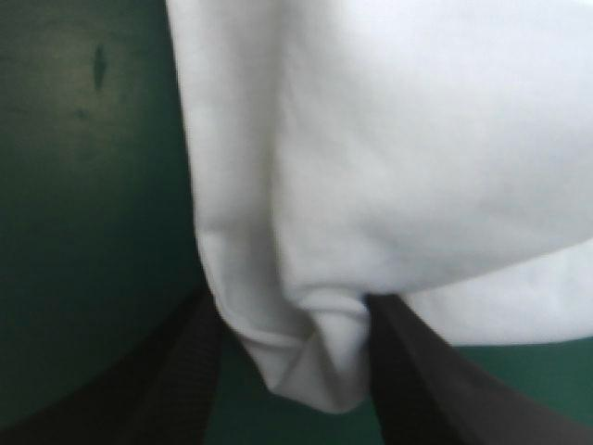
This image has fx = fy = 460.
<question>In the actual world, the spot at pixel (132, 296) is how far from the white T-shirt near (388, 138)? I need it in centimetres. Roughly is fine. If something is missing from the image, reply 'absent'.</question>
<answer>roughly 8 centimeters</answer>
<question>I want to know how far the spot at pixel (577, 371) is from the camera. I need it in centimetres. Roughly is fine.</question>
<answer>roughly 13 centimeters</answer>
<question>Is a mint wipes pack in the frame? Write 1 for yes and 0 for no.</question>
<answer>0</answer>
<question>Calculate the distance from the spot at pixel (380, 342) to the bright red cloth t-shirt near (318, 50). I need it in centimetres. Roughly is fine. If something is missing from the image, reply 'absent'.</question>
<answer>absent</answer>
